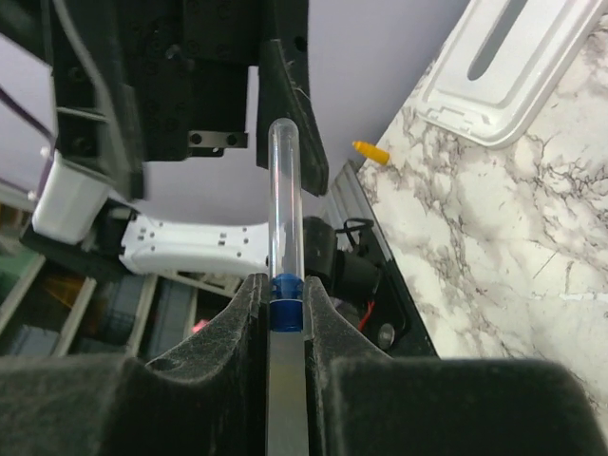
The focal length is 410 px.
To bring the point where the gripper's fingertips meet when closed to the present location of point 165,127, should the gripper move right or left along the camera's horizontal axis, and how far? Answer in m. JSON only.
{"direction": "left", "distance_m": 0.064}

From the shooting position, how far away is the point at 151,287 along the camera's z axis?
8.611 feet

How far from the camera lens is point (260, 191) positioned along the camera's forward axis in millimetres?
778

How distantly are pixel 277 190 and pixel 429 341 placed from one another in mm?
340

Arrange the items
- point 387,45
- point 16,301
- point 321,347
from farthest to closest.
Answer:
point 16,301, point 387,45, point 321,347

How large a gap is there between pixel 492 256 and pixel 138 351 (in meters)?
2.263

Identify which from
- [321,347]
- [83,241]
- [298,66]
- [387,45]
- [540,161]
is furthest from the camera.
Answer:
[387,45]

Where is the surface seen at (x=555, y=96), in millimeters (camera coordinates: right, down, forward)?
(240, -126, 391)

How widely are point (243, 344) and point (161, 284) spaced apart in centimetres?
277.8

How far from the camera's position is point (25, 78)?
0.595m

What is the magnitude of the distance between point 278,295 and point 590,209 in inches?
11.89

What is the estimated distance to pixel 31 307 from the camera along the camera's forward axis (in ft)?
7.111

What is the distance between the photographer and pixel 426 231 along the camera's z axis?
0.498 meters

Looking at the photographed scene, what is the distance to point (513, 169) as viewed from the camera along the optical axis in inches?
15.99

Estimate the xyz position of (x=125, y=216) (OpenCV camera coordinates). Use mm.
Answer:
(-229, -15, 528)

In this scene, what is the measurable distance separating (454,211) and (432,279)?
0.081 m

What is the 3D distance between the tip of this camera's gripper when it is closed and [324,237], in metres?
0.341

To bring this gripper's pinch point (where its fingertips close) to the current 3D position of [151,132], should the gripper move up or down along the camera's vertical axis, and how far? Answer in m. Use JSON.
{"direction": "up", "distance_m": 0.067}

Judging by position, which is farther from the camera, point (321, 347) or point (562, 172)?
point (562, 172)

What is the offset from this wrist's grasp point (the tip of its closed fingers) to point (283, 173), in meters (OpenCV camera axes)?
(-0.002, -0.040, 0.004)

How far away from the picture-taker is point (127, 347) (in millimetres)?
2253

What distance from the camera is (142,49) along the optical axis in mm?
191

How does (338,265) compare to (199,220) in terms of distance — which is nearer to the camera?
(338,265)

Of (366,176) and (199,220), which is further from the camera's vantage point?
(199,220)

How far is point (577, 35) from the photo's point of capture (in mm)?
380

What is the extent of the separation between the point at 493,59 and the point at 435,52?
212 mm

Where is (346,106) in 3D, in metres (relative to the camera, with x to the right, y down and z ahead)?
(0.072, -0.206, 0.702)
